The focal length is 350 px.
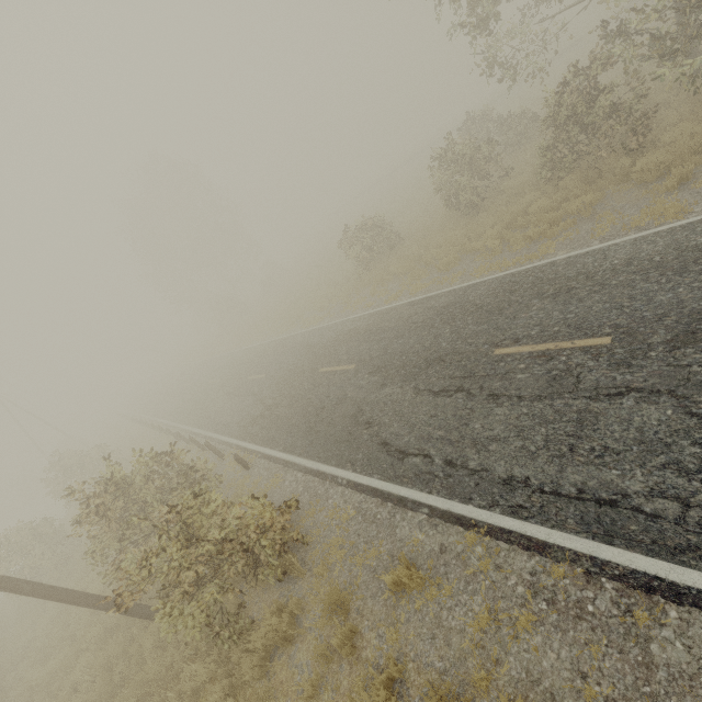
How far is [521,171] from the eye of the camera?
16.5 meters

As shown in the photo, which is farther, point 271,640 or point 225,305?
point 225,305

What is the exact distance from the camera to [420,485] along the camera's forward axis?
6.71 metres

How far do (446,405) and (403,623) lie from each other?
4.04 meters

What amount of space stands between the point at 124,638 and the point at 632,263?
1490 cm

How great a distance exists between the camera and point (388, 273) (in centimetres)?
1836

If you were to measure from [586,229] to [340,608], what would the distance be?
1103 cm

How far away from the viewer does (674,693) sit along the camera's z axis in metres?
3.29

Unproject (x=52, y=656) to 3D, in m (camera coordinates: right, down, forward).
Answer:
(-9.29, 9.49, 10.91)

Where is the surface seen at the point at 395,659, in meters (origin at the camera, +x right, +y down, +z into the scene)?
(0.63, 4.37, 4.96)

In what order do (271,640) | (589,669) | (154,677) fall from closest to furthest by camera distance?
(589,669) < (271,640) < (154,677)

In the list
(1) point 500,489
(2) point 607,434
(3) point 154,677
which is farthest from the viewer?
(3) point 154,677

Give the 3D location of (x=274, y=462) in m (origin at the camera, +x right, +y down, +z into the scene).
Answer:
(-2.43, 3.55, 11.18)

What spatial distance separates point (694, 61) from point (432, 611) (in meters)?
13.9

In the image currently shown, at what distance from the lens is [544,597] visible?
174 inches

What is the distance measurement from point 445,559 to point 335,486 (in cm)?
348

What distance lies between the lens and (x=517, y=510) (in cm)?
523

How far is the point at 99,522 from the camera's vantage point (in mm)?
8703

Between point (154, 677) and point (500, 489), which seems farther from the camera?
point (154, 677)

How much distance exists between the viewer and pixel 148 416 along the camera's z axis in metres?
31.8

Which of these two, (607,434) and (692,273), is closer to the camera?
(607,434)

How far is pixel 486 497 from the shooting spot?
5688 millimetres
